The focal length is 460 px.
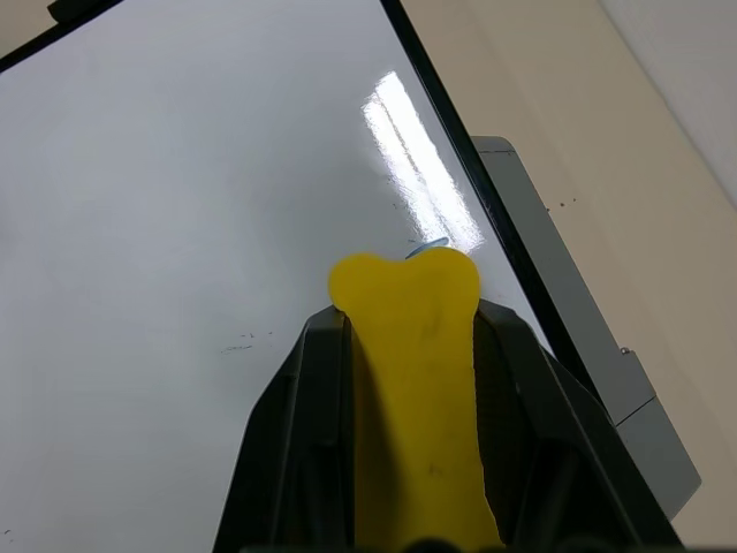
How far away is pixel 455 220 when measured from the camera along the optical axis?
116 mm

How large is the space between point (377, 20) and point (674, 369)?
0.303 meters

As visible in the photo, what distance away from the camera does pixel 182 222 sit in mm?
130

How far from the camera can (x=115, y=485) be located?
0.122 meters

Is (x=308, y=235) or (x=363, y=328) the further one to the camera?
(x=308, y=235)

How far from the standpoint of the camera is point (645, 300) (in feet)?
1.029

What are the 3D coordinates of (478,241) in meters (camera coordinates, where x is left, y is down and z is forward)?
(-0.029, -0.009, 0.114)

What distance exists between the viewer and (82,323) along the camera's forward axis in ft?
0.432

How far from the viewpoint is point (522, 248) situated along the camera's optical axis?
112 millimetres

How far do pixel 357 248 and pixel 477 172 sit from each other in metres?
0.036

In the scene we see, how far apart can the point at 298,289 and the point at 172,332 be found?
1.51 inches

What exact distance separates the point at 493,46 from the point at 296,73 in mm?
292

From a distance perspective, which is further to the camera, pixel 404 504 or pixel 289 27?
pixel 289 27

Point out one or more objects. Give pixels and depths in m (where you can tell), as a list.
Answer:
- tiny leftover blue stroke (426, 244)
- eraser (417, 381): 0.086 m

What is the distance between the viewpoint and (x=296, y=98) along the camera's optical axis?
0.129m

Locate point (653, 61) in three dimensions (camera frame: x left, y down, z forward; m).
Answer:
(-0.216, -0.162, 0.336)

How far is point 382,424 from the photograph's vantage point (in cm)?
8.6
